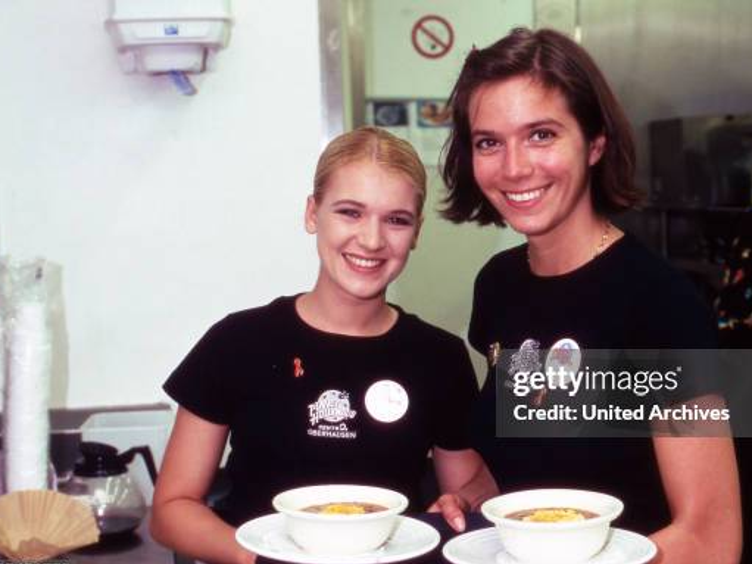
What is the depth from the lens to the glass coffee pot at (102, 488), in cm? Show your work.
Opposite edges: (56, 481), (154, 481)
True span across the line of sight ≈ 16.0 cm
Apparent span = 154 − 56 = 98 px
Focal length ≈ 1070 px
Distance = focal length × true span ÷ apparent span = 1070 × 16.0 ÷ 98 = 174.7 cm
